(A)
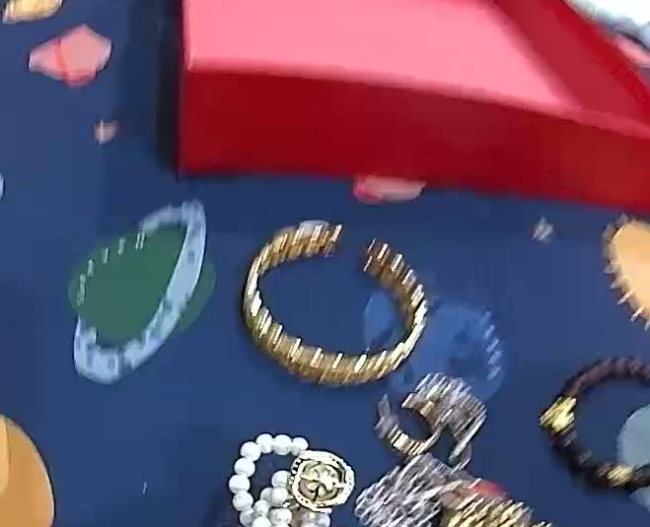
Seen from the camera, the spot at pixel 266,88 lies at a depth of 20cm.
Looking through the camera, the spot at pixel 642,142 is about 24cm away.
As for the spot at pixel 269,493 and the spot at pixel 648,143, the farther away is the spot at pixel 648,143.
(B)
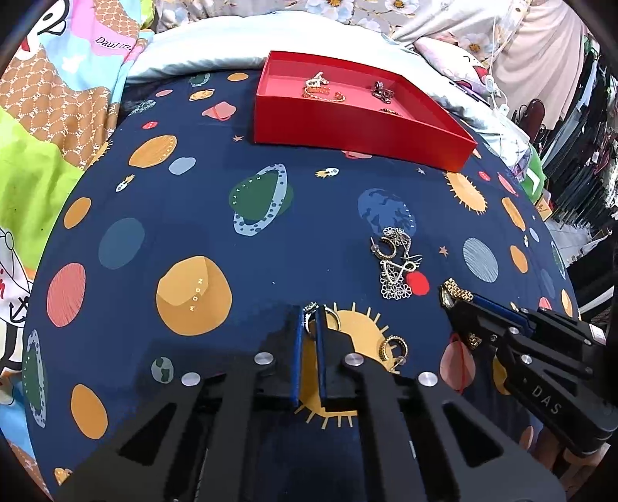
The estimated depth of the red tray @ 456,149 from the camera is 21cm.
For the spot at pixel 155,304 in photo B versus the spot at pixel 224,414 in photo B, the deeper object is the spot at pixel 155,304 in photo B.
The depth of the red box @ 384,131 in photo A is 23cm.
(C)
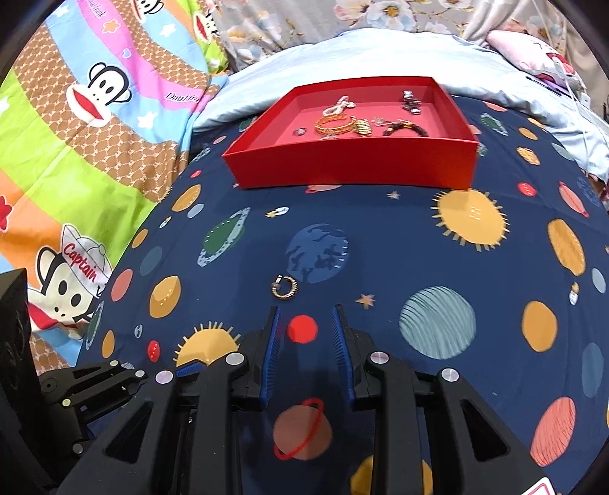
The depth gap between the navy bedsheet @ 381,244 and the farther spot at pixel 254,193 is 8cm.
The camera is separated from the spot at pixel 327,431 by 11cm.
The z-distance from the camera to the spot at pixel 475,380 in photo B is 12cm.
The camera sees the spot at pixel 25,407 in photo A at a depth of 15cm.
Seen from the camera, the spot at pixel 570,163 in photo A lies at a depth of 25cm.
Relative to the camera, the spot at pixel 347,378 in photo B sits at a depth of 7cm.
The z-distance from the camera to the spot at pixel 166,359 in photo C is 16cm.
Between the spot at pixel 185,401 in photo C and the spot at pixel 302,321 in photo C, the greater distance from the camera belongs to the spot at pixel 302,321 in photo C.
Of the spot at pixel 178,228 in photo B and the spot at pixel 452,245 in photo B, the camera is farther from the spot at pixel 452,245 in photo B.
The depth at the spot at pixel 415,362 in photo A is 19cm.
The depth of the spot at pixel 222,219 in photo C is 24cm.
